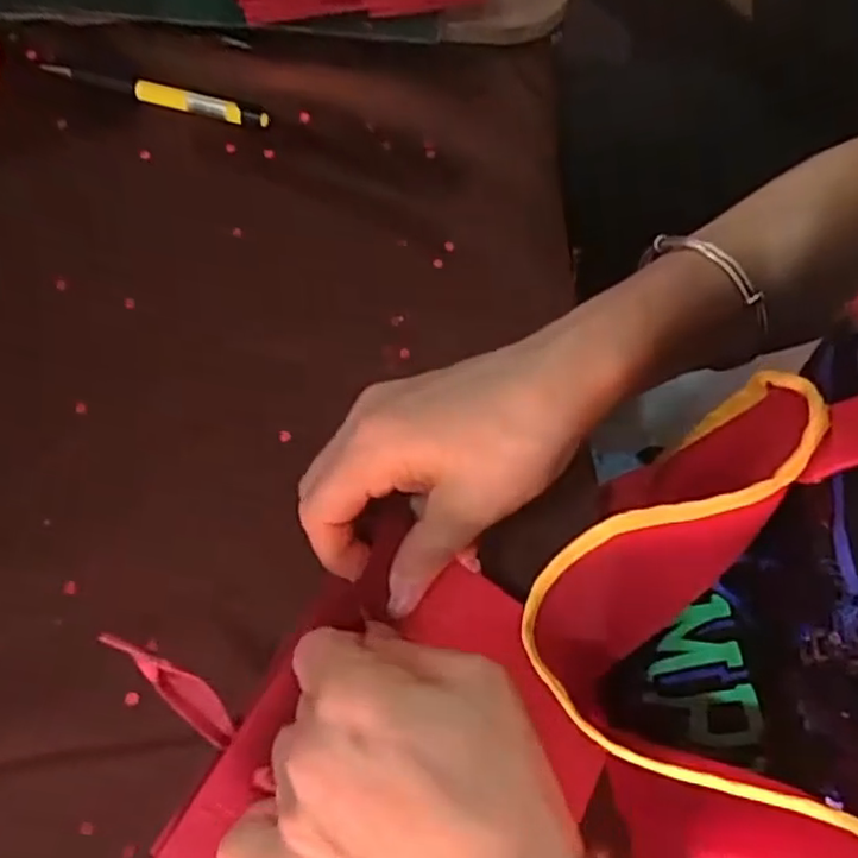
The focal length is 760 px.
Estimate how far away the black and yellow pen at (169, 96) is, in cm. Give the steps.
Edges: (39, 67), (270, 122)
Real size across the view ≈ 13.1 cm
Size in the image = √((270 - 39)² + (122 - 67)²) = 237 px
Depth = focal length · real size / size in the image = 760 · 13.1 / 237 = 42.0 cm
